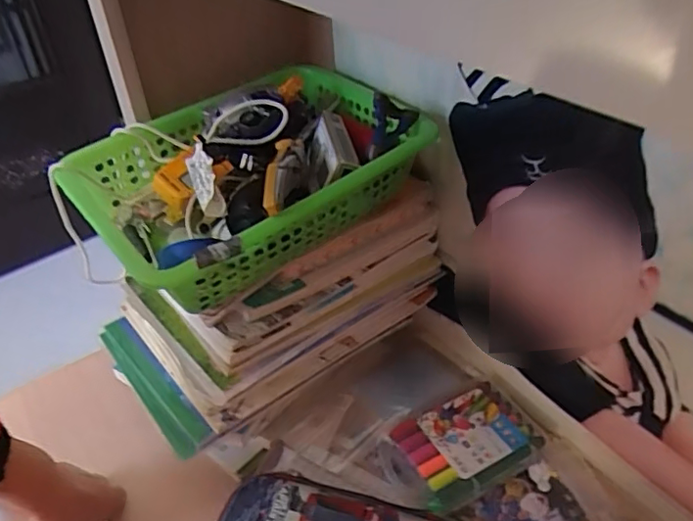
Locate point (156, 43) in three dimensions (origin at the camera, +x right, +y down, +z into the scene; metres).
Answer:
(-0.212, -0.241, 0.650)

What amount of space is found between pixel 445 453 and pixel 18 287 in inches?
74.20

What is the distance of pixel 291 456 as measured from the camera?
588 millimetres

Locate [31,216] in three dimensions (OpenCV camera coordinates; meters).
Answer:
(-1.049, -0.145, 1.947)

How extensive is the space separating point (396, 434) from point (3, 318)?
1.89 m

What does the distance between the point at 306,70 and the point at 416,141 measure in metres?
0.19

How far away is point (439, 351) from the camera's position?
697 mm

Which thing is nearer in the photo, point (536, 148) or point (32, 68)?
point (536, 148)

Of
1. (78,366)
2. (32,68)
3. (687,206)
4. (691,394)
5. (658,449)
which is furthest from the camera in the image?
(32,68)

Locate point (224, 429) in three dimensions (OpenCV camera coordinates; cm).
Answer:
(-11.0, 15.2, 52.5)

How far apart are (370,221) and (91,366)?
1.366 ft

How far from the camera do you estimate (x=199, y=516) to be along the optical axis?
22.08 inches

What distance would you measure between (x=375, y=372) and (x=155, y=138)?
351 millimetres

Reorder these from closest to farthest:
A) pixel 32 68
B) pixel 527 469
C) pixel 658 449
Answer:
pixel 658 449 → pixel 527 469 → pixel 32 68

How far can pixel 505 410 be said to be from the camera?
612 millimetres

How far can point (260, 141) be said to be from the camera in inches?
21.22

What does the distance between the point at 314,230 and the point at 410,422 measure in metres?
0.23

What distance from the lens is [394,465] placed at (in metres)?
0.60

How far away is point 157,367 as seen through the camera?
0.58 meters

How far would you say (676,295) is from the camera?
1.407ft

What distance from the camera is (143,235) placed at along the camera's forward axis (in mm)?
540

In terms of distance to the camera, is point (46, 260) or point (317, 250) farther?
point (46, 260)
